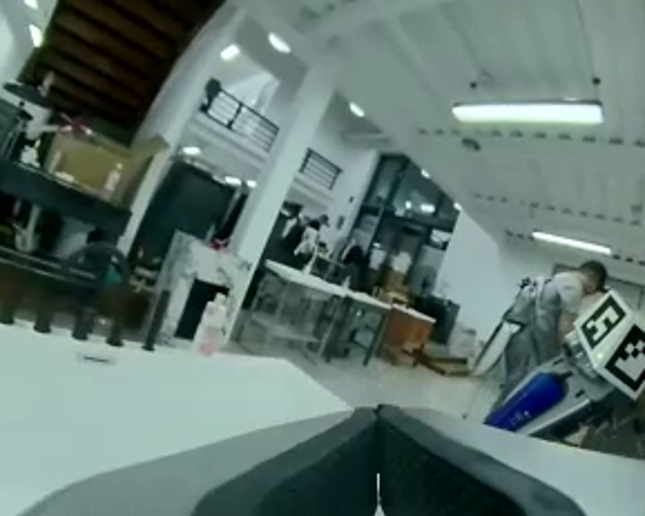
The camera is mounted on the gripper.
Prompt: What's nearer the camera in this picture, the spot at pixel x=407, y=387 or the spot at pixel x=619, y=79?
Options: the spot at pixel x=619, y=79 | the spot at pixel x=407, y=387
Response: the spot at pixel x=619, y=79

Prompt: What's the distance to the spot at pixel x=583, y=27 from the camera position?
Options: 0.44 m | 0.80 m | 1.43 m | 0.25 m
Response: 1.43 m

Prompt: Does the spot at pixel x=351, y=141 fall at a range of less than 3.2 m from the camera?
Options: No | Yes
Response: No

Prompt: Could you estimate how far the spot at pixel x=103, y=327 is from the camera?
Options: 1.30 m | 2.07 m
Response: 2.07 m

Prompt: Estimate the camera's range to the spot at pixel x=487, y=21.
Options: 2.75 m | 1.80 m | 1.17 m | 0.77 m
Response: 1.80 m

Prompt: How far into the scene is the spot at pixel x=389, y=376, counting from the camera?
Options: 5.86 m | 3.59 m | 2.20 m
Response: 3.59 m

